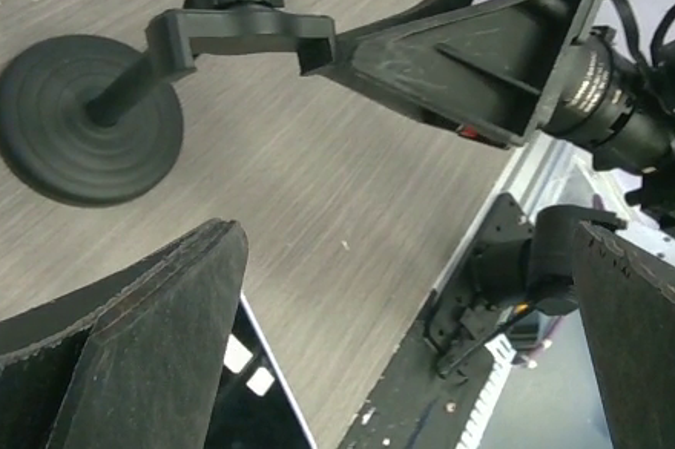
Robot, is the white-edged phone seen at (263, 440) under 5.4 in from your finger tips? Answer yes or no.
no
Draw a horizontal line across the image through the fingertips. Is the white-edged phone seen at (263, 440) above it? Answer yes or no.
no
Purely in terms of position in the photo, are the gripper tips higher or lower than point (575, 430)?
higher
